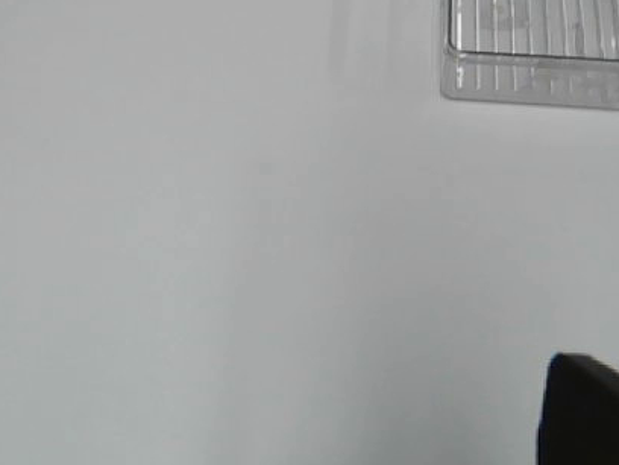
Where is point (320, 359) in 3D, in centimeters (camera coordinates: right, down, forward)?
(0.6, 6.6, 39.5)

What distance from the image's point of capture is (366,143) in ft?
1.482

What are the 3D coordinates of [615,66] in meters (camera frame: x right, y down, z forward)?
(0.165, -0.091, 0.421)

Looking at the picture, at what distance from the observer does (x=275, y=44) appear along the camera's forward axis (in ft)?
1.574

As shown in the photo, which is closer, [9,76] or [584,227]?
[584,227]

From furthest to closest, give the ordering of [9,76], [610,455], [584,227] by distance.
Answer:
1. [9,76]
2. [584,227]
3. [610,455]

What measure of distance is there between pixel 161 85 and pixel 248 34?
67mm

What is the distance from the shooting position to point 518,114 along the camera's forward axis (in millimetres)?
463

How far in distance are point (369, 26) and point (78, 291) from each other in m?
0.248

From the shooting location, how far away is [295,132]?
45.3cm

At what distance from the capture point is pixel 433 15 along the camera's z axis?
1.614 ft

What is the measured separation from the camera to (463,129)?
0.458 metres

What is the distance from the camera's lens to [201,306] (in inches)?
15.95

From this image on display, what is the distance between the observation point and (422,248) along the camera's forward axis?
0.424 m

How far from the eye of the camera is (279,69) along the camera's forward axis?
472 millimetres

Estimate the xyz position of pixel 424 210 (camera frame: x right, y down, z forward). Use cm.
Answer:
(6.5, -1.3, 43.4)

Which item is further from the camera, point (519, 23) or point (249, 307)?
point (519, 23)

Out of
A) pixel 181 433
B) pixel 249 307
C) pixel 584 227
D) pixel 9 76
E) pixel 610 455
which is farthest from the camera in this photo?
pixel 9 76

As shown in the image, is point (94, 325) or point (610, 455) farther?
point (94, 325)

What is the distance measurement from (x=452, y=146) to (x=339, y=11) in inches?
4.76

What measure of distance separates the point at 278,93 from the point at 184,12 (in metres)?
0.089

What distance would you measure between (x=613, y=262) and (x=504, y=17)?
0.174 m

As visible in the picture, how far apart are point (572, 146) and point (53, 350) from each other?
318 millimetres
